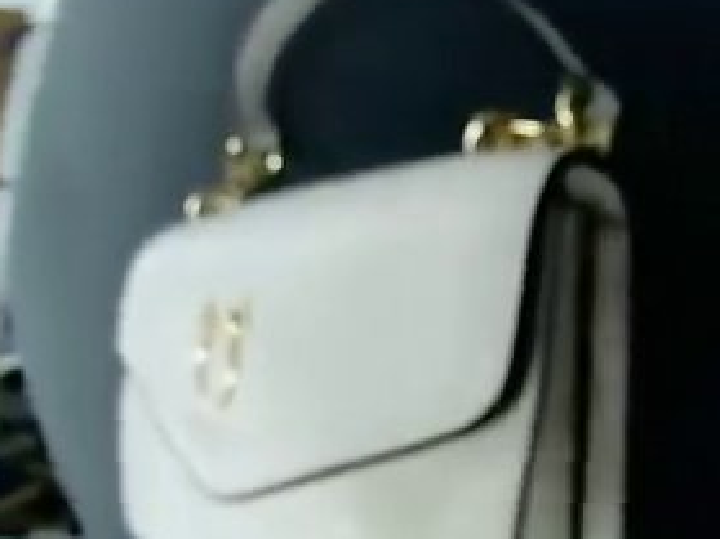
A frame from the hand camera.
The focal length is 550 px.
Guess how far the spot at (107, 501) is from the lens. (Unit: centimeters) 44.5
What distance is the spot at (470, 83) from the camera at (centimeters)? 16.8
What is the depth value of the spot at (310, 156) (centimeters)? 22.3
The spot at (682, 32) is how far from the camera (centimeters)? 12.0
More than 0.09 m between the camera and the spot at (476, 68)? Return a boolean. True
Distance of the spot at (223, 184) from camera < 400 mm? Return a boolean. True
